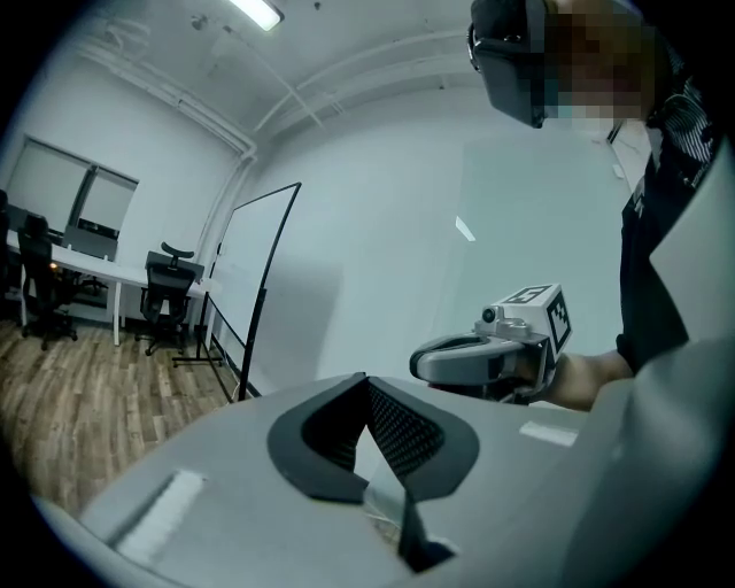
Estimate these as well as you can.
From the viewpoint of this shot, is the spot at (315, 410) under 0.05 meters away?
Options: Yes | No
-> No
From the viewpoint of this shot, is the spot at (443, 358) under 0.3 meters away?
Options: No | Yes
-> Yes
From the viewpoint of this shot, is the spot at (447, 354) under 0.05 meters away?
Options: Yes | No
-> No
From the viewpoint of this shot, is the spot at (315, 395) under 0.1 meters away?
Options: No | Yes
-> Yes
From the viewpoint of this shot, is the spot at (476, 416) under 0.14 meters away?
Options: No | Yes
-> Yes
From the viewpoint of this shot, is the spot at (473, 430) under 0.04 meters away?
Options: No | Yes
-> No
